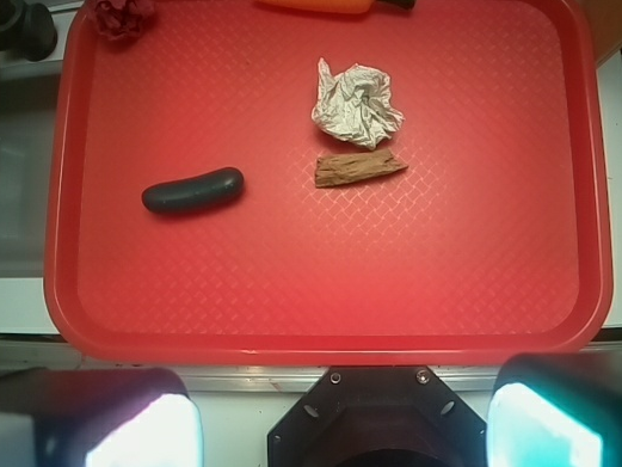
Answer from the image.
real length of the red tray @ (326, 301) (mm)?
~410 millimeters

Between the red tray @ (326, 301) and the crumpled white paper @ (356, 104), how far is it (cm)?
~14.0 centimeters

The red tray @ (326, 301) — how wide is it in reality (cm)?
~26.3 centimeters

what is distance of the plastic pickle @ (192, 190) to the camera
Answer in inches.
~10.9 inches

